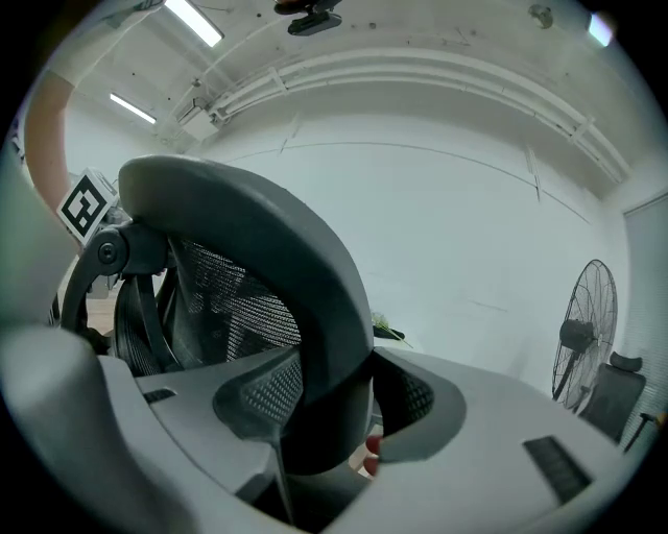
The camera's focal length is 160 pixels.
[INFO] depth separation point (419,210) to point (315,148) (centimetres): 37
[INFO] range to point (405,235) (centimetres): 102
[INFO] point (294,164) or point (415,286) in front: point (415,286)
